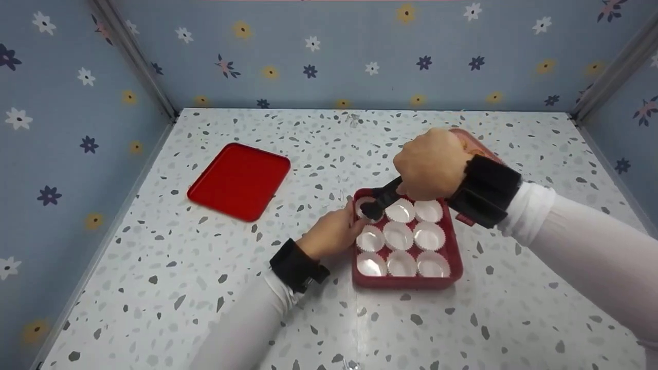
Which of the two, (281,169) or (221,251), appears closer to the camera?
(221,251)

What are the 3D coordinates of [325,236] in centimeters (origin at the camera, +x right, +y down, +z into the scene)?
(-1.8, 7.6, 42.9)

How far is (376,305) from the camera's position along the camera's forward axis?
0.478 meters

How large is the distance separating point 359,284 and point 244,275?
0.218m

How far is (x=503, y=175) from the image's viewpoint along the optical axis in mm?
284

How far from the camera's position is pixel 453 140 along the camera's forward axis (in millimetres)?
331

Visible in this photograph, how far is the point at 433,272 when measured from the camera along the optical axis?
18.92 inches

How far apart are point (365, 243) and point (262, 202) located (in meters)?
0.246

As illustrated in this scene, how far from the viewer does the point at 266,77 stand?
741 mm

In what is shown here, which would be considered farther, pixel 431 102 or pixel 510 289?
pixel 431 102

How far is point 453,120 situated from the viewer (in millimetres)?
749

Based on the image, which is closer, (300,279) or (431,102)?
(300,279)

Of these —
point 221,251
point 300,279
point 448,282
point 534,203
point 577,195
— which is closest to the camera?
point 534,203

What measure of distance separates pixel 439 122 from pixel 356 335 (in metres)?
0.577

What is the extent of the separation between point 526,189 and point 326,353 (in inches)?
14.71

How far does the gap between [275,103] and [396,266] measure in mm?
573

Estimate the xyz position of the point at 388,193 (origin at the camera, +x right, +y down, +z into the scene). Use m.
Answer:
(0.089, 0.009, 0.463)

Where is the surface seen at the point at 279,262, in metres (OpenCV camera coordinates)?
(-0.087, 0.112, 0.412)

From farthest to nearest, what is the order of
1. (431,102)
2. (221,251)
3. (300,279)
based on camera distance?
(431,102) > (221,251) > (300,279)

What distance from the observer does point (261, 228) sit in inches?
22.35

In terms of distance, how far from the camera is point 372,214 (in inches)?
20.03

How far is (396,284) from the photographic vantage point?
1.594ft

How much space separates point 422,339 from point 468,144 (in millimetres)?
472
